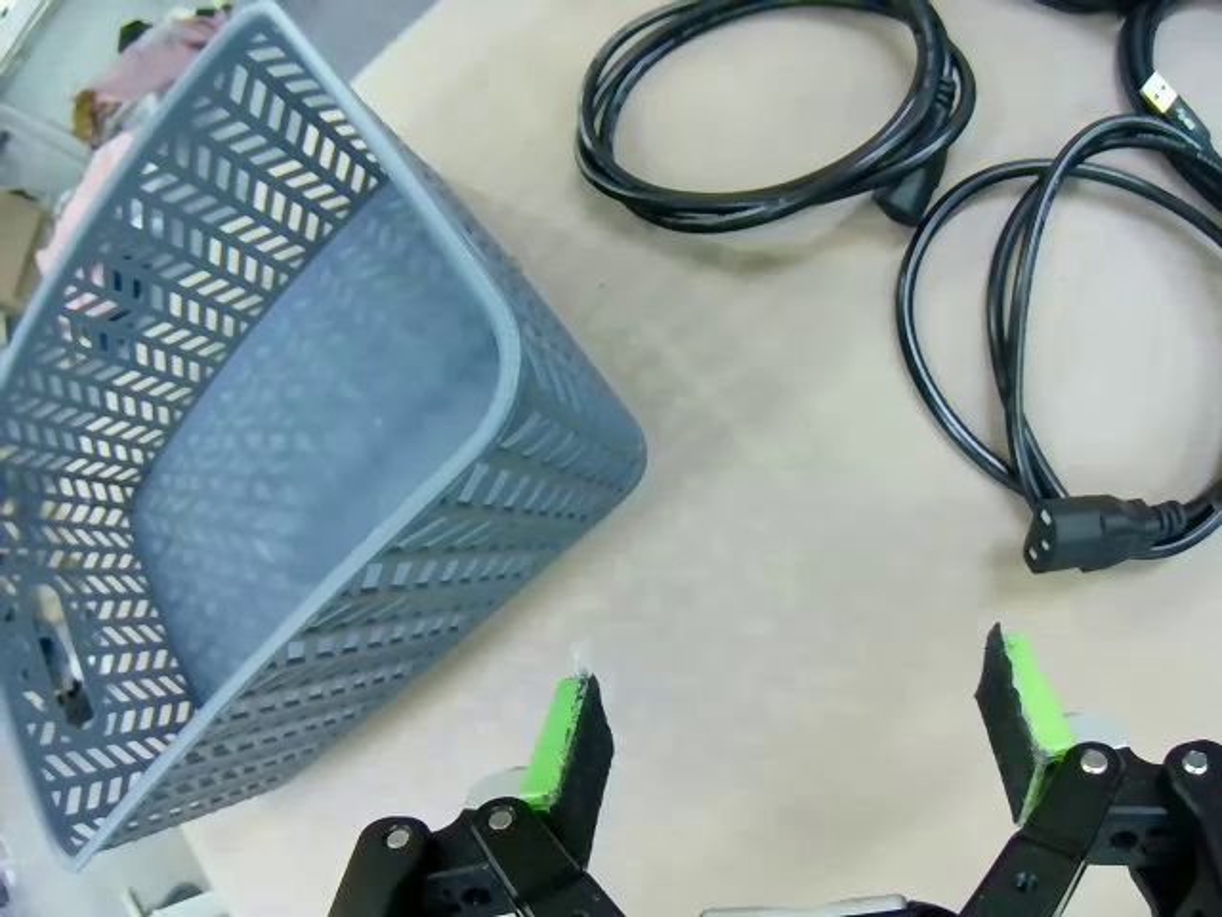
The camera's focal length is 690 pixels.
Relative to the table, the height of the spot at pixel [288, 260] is 0.7 in.
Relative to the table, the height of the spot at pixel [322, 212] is 0.9 in.
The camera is 9.6 in above the table.
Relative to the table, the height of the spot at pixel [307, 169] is 1.8 in.
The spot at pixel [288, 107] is 3.1 in above the table.
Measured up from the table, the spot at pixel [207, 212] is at 2.9 in.
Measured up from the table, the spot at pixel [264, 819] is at 0.0 in.
